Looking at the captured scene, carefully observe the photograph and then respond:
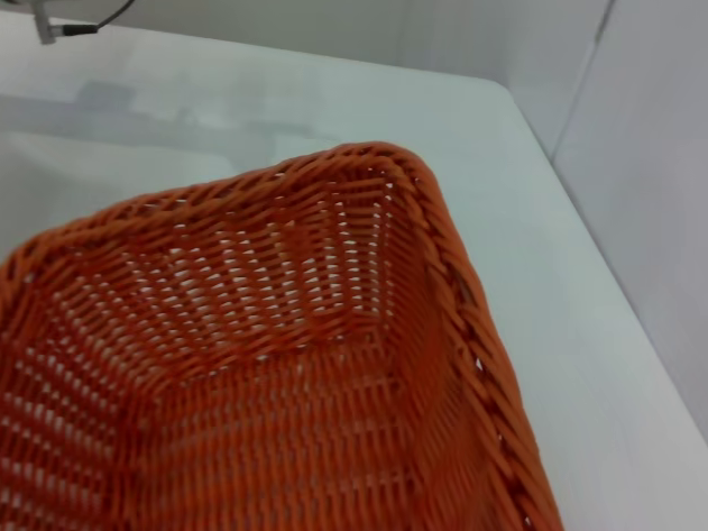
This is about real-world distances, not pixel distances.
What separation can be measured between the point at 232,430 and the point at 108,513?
0.075 m

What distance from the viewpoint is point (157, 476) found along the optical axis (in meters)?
0.363

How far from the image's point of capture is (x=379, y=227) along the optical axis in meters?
0.387

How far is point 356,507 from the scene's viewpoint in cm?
35.0

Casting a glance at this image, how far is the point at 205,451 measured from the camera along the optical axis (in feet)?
1.225

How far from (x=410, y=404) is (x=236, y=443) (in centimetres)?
9.9

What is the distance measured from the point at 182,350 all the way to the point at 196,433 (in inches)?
1.95

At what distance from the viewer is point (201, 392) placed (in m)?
0.404

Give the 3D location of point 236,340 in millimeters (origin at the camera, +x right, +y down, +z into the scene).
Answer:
(-71, 45, 411)

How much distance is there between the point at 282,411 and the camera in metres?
0.395

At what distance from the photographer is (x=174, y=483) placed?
0.359 metres

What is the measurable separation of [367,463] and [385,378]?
5.6cm

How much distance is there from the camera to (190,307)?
387 mm

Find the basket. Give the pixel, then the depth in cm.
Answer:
(330, 366), 41.9 cm

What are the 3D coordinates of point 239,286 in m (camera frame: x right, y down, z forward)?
(-0.066, 0.012, 0.390)
